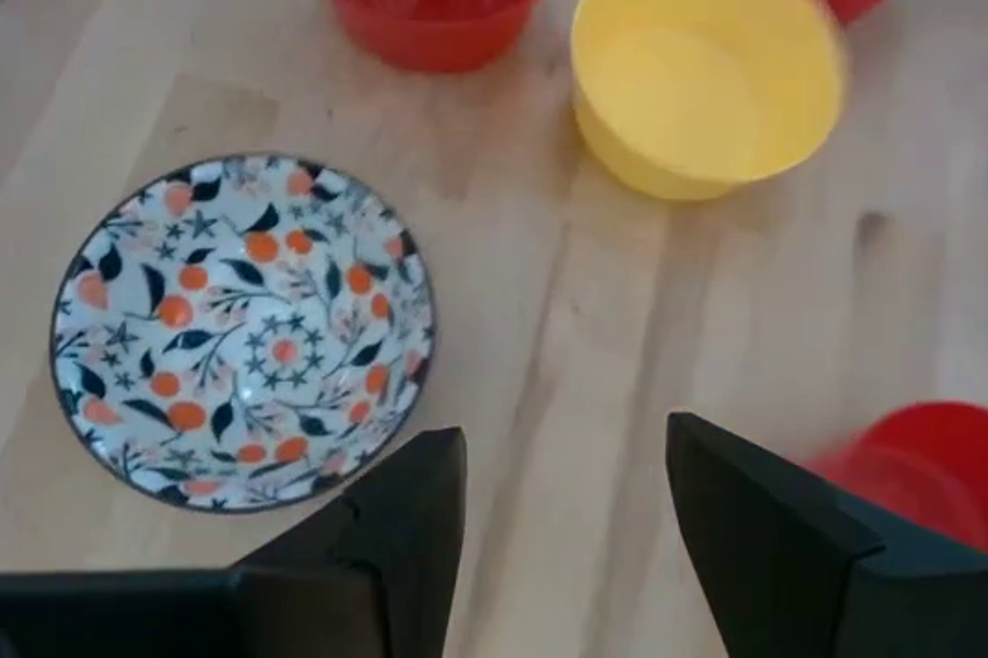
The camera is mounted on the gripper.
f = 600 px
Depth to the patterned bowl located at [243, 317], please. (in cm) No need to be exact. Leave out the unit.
24

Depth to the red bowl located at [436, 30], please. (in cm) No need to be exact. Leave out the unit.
25

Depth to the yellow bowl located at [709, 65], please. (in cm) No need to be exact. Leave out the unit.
29

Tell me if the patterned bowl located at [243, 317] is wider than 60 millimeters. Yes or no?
yes

